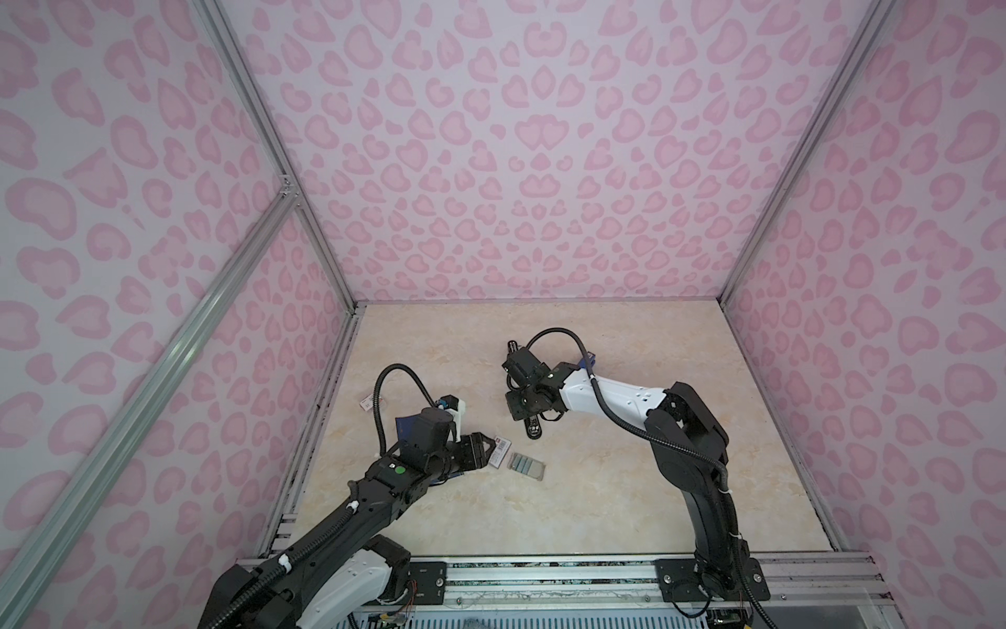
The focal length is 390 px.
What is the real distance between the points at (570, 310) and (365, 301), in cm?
65.1
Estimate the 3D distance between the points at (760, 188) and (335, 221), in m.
1.10
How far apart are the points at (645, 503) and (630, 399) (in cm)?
39.6
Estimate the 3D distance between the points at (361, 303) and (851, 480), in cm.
133.5
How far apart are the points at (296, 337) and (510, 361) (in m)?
0.59
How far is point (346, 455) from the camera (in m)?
0.92
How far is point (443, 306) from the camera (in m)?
1.23
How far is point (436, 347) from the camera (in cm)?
111.3
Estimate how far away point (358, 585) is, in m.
0.57
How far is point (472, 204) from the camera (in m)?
1.01
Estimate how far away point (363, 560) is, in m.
0.62
